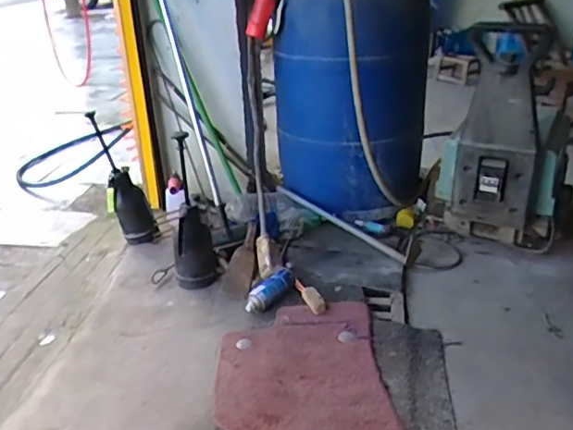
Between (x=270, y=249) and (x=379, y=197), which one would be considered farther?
(x=379, y=197)

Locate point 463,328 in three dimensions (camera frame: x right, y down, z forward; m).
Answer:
(0.497, 0.320, 1.562)

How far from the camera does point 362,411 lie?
1287 mm

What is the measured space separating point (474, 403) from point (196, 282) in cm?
89.4

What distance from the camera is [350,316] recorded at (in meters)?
1.610

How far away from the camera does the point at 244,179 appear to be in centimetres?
225.1

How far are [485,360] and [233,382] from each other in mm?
650

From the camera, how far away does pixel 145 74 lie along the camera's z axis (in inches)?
81.33

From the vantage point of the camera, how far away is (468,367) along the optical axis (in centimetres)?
141.2

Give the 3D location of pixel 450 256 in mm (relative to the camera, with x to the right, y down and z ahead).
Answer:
(564, 144, 1914)

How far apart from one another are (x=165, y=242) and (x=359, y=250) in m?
0.723

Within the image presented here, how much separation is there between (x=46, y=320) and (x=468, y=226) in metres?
1.406

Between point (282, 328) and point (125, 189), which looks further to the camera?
point (125, 189)

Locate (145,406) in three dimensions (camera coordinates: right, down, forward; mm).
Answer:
(-347, 473, 1371)

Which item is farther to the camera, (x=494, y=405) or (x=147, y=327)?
(x=147, y=327)

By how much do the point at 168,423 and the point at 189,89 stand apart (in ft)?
3.917

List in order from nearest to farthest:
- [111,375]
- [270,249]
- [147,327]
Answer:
[111,375] → [147,327] → [270,249]

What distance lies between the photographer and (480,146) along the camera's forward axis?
5.692ft

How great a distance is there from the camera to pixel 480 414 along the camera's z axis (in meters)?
1.285

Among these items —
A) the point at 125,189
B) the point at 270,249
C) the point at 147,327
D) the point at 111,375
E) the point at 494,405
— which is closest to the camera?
the point at 494,405

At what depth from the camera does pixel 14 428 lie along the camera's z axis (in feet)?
4.242

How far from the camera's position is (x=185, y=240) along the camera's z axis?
68.51 inches

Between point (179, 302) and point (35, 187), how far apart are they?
1.363 m
